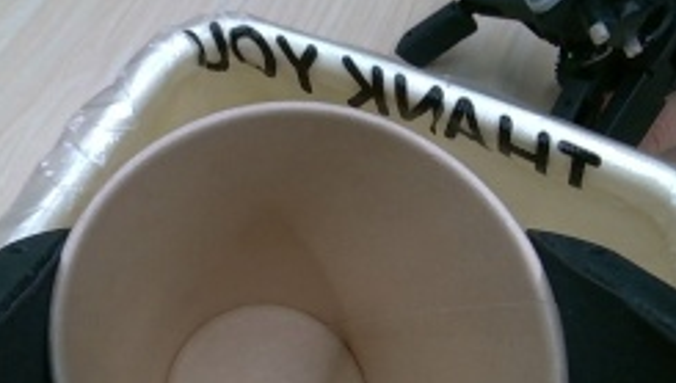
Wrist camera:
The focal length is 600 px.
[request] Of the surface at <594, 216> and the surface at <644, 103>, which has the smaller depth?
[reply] surface at <594, 216>
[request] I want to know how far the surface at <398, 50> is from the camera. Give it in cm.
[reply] 35.3
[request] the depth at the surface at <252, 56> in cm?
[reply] 17.2
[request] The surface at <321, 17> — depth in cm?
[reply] 38.7
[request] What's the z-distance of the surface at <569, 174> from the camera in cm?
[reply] 16.7
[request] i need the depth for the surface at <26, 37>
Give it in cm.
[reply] 35.9
